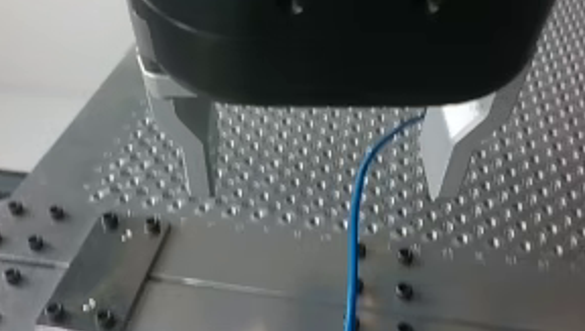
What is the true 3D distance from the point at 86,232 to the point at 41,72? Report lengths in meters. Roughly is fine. 1.52
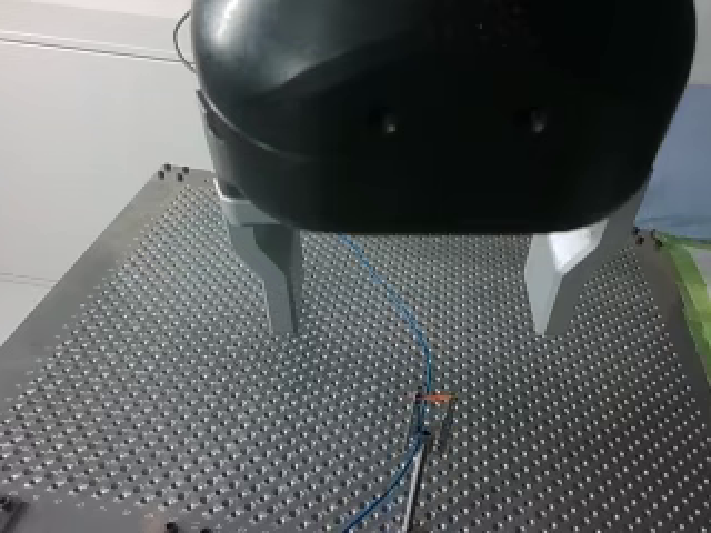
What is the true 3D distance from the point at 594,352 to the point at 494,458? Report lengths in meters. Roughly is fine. 0.24
